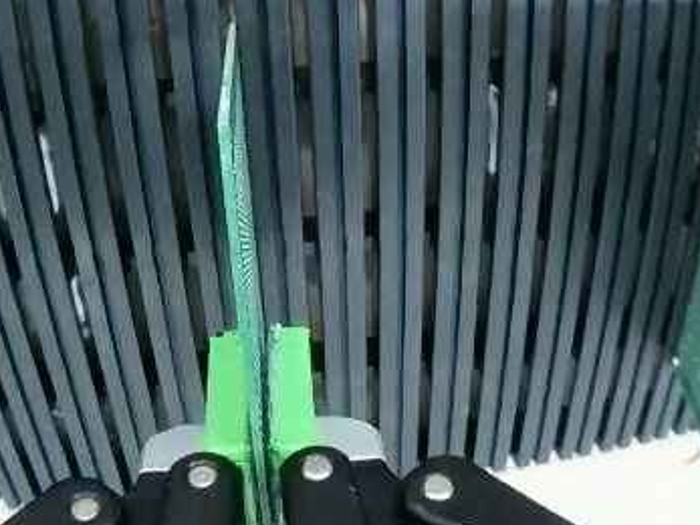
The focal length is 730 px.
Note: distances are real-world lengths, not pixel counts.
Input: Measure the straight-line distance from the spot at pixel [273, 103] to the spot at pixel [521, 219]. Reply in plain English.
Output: Around 7.3 cm, point to point.
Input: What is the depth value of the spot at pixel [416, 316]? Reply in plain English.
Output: That's 20.1 cm.
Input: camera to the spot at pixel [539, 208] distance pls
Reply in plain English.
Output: 19.6 cm from the camera.
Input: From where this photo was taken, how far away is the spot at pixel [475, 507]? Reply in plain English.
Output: Roughly 9.8 cm from the viewpoint.
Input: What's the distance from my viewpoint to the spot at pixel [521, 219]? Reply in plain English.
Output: Estimated at 19.2 cm.
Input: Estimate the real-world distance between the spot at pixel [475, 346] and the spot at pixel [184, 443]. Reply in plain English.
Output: My estimate is 11.8 cm.
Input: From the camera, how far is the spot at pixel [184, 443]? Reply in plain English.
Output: The spot at pixel [184, 443] sits about 11.7 cm away.
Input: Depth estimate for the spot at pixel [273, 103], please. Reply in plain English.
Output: It's 16.9 cm away.
